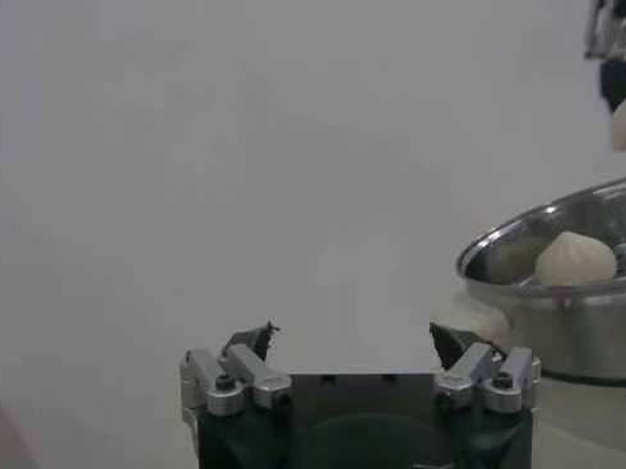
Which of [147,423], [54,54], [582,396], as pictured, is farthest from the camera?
[147,423]

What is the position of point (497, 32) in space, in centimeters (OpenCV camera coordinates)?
(28.5, -31.1, 63.1)

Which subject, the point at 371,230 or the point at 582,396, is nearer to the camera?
the point at 582,396

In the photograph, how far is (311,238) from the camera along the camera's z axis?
2.154ft

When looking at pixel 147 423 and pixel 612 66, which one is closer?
pixel 612 66

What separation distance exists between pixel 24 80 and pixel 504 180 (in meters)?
0.729

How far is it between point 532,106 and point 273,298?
1.676ft

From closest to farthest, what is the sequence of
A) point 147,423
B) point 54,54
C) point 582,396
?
point 582,396 → point 54,54 → point 147,423

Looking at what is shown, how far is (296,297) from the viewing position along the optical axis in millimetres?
667

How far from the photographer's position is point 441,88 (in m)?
0.639

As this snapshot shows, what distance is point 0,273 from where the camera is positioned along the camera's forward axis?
2.080ft

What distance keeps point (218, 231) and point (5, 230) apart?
1.006ft

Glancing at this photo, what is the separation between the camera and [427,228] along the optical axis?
66.6 cm

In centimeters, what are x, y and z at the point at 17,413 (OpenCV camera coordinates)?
(-45.8, 27.8, 66.3)

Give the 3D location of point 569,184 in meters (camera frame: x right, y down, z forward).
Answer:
(0.422, -0.083, 0.670)

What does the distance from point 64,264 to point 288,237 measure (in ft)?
1.106

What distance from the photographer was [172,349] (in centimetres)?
66.3

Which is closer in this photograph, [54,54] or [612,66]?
[612,66]

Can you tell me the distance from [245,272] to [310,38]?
1.192 ft

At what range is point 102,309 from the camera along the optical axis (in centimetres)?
64.9

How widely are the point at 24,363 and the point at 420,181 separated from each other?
671 mm

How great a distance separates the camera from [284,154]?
25.14 inches

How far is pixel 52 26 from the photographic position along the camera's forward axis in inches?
23.51
